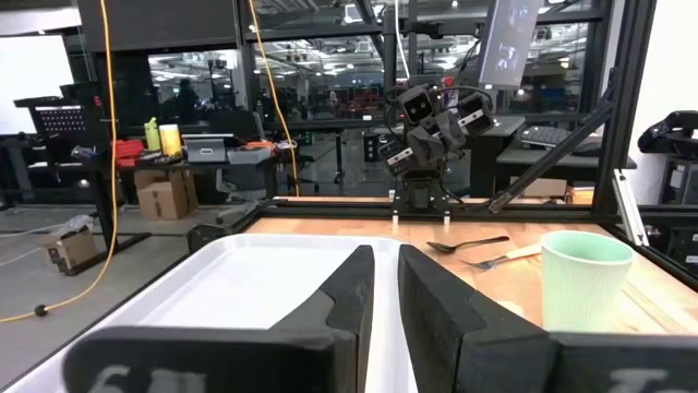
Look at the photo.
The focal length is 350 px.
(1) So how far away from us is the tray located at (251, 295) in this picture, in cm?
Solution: 48.3 centimetres
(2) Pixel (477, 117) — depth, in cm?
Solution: 57.9 centimetres
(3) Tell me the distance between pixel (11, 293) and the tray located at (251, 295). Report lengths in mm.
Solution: 2583 millimetres
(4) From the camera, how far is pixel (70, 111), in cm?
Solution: 179.5 centimetres
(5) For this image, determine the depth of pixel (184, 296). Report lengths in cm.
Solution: 48.4 centimetres
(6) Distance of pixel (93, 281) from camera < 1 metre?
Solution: No
